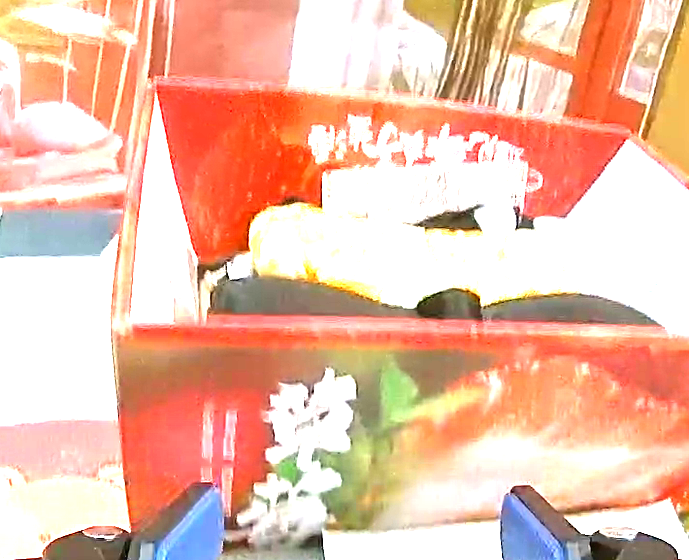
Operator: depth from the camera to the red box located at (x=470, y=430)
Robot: Around 9.2 inches
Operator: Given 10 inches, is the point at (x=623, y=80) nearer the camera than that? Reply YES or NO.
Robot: NO
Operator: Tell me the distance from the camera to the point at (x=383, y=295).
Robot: Around 12.8 inches
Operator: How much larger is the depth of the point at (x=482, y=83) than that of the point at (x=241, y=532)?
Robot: Around 16.3 inches
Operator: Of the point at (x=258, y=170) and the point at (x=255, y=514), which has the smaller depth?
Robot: The point at (x=255, y=514)
